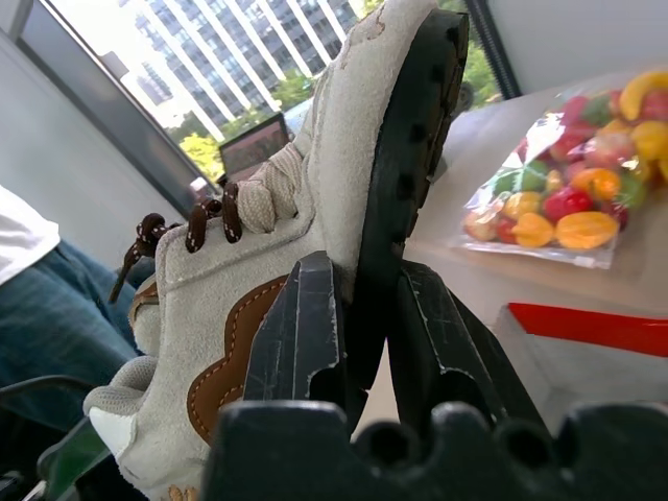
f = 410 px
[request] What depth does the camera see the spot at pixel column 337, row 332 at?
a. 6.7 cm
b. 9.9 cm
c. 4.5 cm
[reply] a.
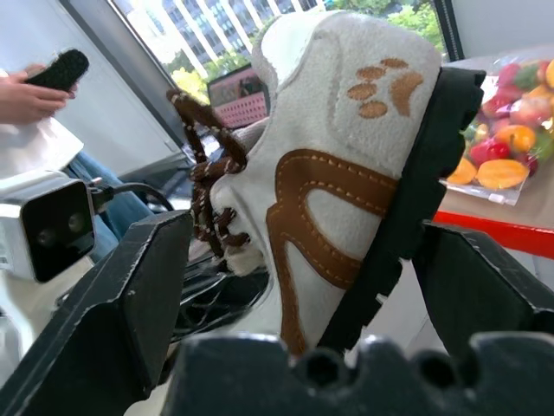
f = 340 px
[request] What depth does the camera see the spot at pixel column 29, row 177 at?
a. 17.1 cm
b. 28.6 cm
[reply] a.
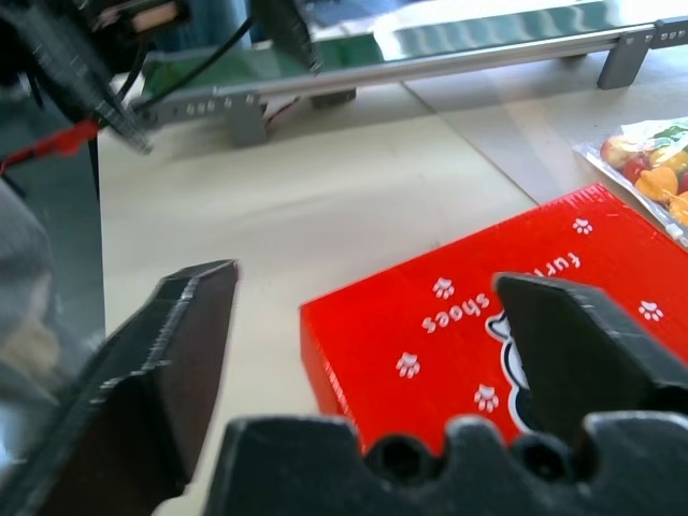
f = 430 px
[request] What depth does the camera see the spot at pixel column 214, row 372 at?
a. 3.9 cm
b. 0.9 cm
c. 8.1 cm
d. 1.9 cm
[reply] c.
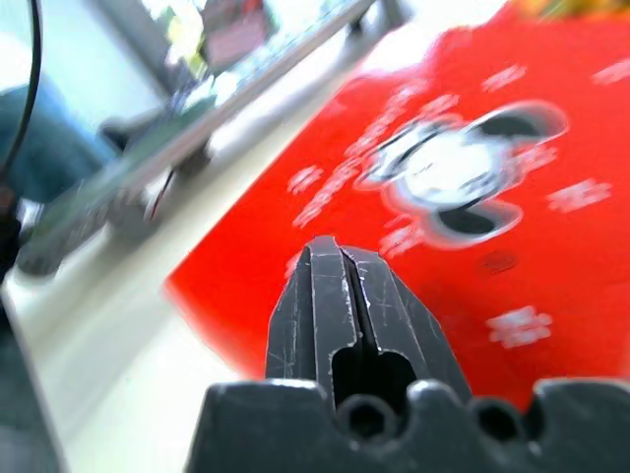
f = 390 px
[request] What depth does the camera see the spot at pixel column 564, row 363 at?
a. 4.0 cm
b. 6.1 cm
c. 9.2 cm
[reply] c.
